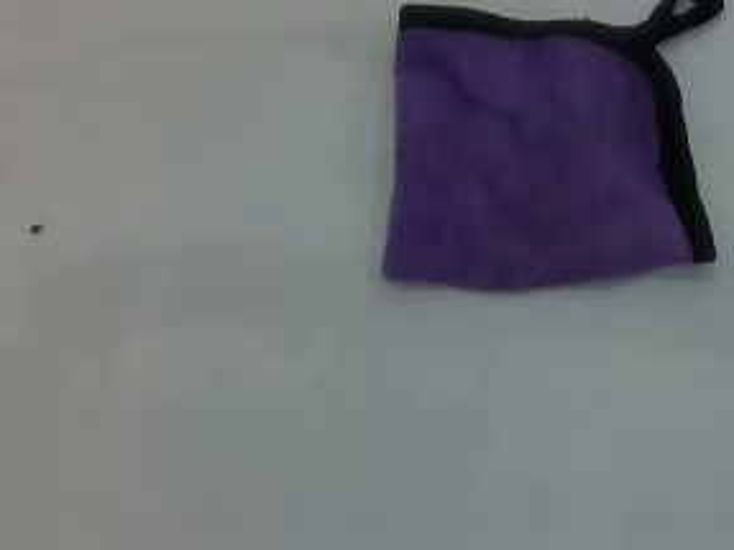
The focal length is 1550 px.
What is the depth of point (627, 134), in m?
0.571
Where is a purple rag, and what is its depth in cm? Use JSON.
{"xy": [546, 170], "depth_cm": 56.6}
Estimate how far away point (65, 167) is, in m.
0.573
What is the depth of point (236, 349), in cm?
53.8
